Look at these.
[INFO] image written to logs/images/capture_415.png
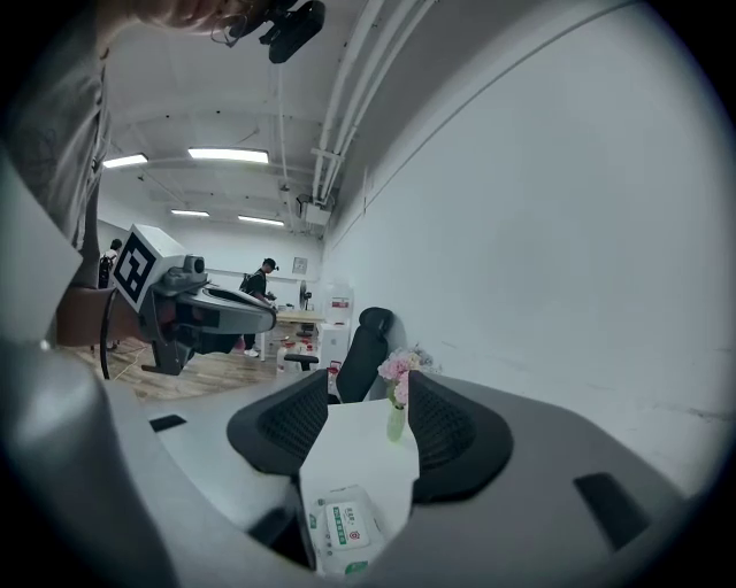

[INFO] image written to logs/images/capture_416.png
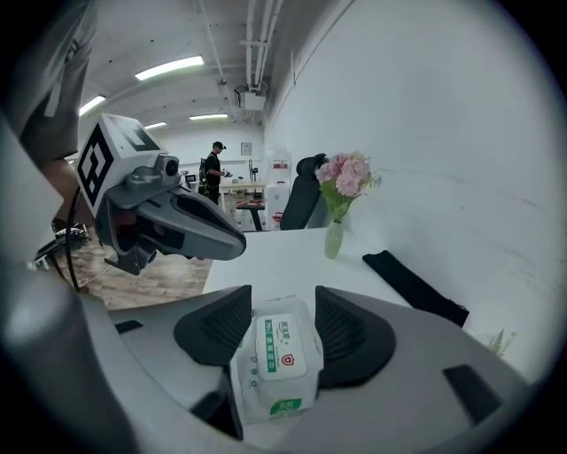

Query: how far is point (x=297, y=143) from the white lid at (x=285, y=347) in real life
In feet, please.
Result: The real-world distance between the white lid at (x=285, y=347) and point (x=297, y=143) is approximately 5.2 feet.
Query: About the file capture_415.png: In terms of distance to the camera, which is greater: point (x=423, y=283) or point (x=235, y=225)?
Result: Comparing point (x=235, y=225) and point (x=423, y=283), the more distant object is point (x=235, y=225).
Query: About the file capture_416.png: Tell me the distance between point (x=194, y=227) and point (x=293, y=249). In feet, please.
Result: Straight-line distance, point (x=194, y=227) to point (x=293, y=249): 1.3 feet.
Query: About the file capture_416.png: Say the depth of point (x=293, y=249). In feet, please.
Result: Point (x=293, y=249) is at a depth of 1.6 feet.
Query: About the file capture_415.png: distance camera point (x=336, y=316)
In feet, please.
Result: The camera depth at point (x=336, y=316) is 6.0 feet.
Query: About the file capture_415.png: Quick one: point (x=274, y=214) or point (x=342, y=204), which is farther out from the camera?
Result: Between point (x=342, y=204) and point (x=274, y=214), the object deeper in the scene is point (x=274, y=214).
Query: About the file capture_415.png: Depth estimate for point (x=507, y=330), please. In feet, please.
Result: The camera is separated from point (x=507, y=330) by 1.3 feet.
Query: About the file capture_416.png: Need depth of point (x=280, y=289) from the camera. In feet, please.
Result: The camera is separated from point (x=280, y=289) by 1.0 feet.
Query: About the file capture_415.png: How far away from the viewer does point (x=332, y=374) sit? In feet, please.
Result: From where the picture was taken, point (x=332, y=374) is about 5.1 feet away.
